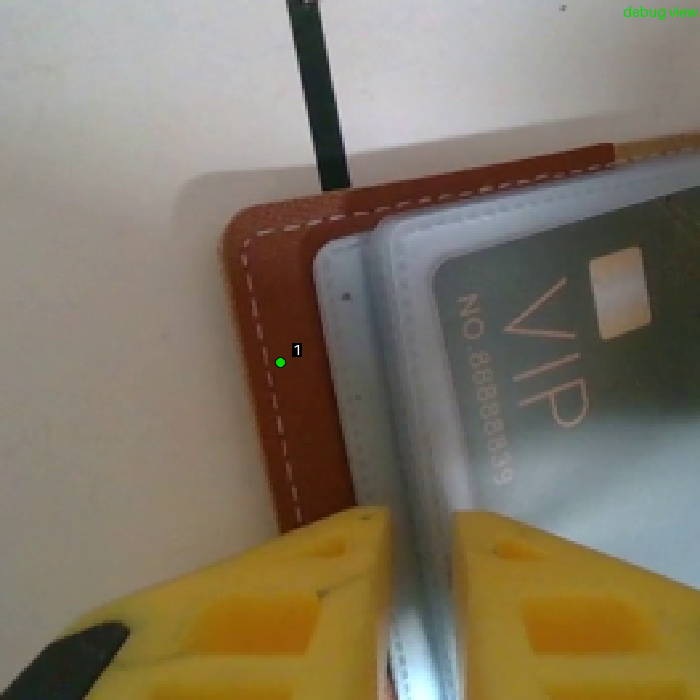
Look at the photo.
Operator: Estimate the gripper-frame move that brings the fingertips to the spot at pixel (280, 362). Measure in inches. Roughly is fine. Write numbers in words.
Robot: One inch to the left; one inch up; zero inches forward.
